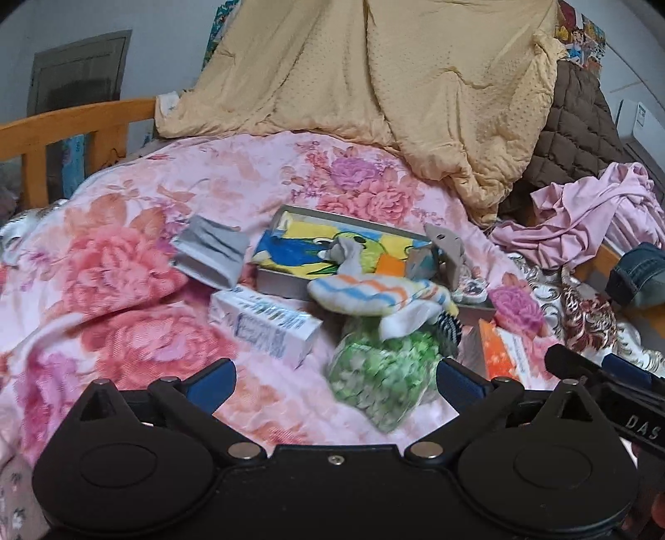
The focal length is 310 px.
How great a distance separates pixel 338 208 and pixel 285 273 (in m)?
0.340

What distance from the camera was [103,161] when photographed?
472mm

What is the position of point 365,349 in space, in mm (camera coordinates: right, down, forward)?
(27, 58, 283)

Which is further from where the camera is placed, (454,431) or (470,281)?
(470,281)

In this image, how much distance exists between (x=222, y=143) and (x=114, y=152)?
0.829 ft

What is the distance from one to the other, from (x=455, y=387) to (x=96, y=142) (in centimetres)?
68.7

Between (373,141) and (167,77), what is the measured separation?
3.409 feet

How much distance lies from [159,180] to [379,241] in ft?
1.336

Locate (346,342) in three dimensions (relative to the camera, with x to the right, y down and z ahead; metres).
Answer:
(0.009, 0.052, 0.291)

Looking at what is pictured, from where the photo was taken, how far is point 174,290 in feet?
0.984

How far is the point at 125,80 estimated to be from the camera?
38.78 inches

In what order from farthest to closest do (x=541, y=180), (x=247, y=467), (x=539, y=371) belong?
(x=541, y=180) > (x=539, y=371) > (x=247, y=467)

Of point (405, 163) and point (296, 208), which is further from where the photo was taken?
point (405, 163)

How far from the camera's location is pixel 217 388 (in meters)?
0.118

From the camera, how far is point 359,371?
0.914 feet

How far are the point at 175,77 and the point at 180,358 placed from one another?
1383mm

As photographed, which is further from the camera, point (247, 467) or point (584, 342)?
point (584, 342)

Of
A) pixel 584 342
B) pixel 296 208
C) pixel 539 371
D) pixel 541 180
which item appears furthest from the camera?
pixel 541 180

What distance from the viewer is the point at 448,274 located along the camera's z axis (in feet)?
1.359

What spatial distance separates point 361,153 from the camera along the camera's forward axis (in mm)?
771

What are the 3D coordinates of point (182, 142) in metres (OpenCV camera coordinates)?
(-0.323, -0.302, 0.543)

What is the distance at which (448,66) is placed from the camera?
0.852m

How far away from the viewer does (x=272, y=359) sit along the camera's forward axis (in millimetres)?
278
